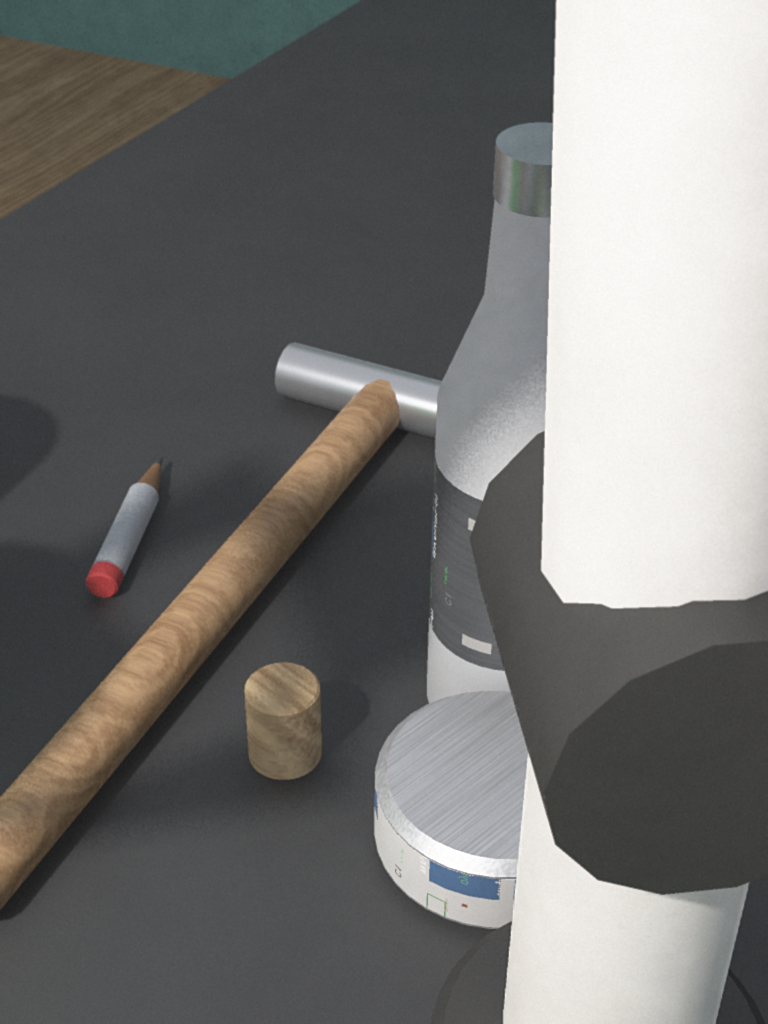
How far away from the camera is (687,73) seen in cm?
24.0

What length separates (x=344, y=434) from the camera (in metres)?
0.702

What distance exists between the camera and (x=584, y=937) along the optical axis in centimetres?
37.7

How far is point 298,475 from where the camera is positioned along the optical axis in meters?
0.677

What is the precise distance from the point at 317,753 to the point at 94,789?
0.082 metres

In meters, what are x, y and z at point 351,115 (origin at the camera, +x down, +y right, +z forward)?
(-0.266, -0.022, 1.038)

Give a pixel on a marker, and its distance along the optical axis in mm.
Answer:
(125, 534), 663 mm

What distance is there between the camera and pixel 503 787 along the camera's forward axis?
0.523 meters

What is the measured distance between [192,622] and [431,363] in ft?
0.813

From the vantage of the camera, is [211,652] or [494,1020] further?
[211,652]

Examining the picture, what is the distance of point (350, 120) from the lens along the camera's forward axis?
1031 millimetres

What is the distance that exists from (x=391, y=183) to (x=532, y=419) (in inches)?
19.51

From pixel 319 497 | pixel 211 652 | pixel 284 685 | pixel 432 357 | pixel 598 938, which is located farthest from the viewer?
pixel 432 357

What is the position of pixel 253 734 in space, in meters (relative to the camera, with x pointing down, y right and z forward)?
(0.081, -0.047, 0.562)

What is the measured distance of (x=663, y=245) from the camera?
0.259 metres

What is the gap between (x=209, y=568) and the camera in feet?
2.060

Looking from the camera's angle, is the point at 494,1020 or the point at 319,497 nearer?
the point at 494,1020

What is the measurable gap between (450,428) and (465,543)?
1.73 inches
